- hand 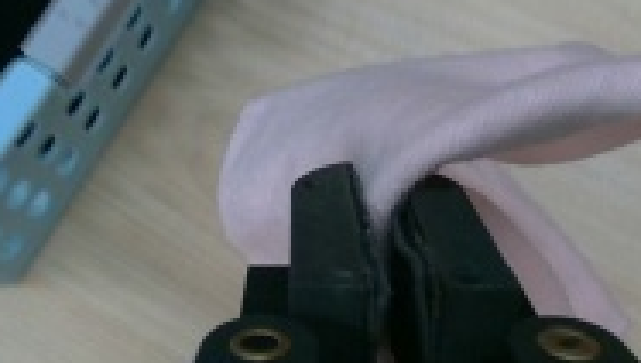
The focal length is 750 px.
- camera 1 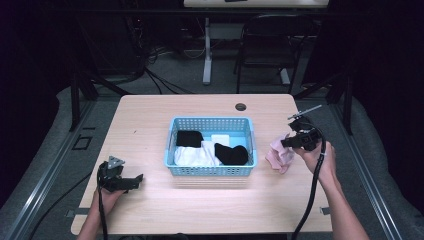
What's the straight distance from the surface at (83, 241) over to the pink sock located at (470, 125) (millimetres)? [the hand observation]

Roughly 165 mm.

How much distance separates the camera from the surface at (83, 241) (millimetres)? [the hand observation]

I'd estimate 238 mm.

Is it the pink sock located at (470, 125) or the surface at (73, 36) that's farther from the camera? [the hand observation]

The surface at (73, 36) is further.

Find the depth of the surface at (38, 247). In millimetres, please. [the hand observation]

The depth is 233 mm.

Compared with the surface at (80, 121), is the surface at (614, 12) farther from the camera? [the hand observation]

yes

